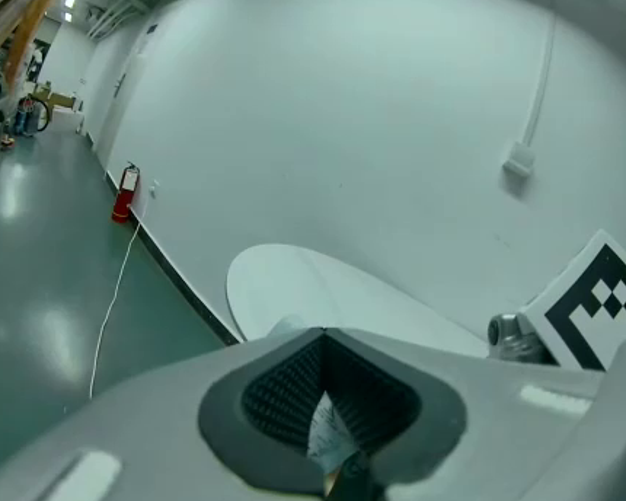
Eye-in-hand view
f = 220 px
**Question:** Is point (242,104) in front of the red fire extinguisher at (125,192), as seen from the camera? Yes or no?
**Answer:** Yes

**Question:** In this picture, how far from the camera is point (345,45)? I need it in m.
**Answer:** Approximately 0.686 m

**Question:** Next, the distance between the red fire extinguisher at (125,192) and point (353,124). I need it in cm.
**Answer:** Approximately 164.2 cm

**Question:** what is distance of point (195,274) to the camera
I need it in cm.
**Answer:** Approximately 112.8 cm

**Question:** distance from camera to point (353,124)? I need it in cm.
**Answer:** Approximately 72.0 cm

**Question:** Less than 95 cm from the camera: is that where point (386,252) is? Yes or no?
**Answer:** Yes

